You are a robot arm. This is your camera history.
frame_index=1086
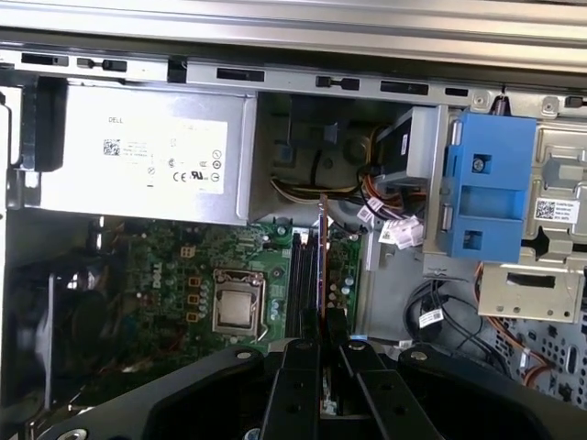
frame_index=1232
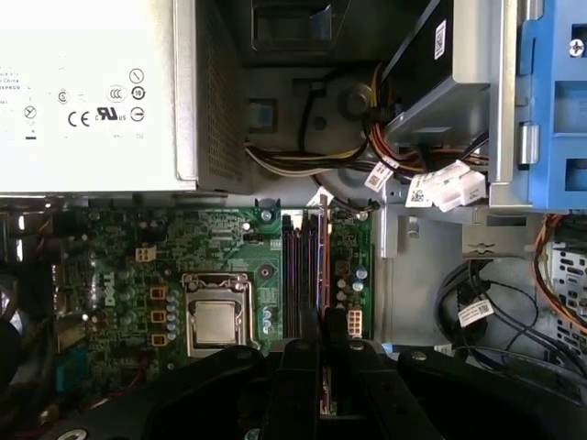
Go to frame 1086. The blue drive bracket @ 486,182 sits 202 millimetres from the camera.
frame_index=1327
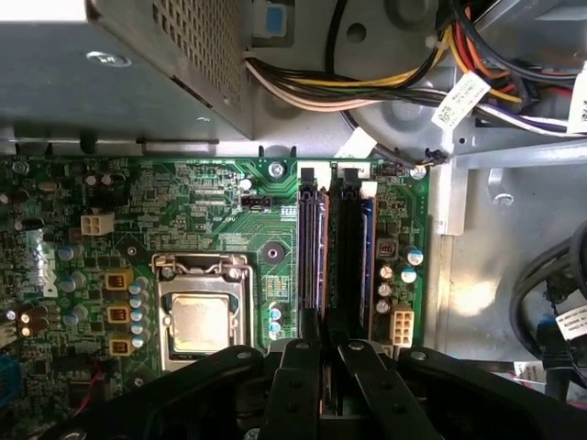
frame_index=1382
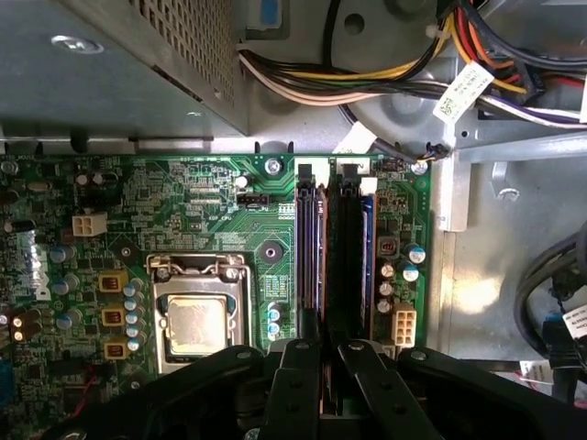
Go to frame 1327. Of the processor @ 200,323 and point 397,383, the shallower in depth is point 397,383.
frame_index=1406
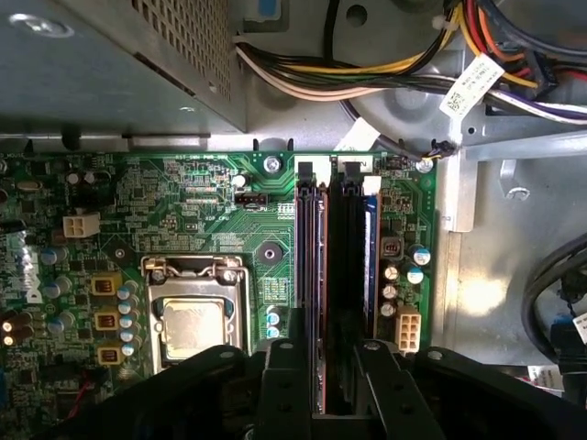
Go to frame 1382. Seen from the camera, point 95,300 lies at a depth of 191 millimetres.
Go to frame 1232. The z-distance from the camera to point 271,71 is 278 millimetres.
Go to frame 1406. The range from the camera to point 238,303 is 178 millimetres.
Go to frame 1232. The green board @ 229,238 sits 277 millimetres from the camera.
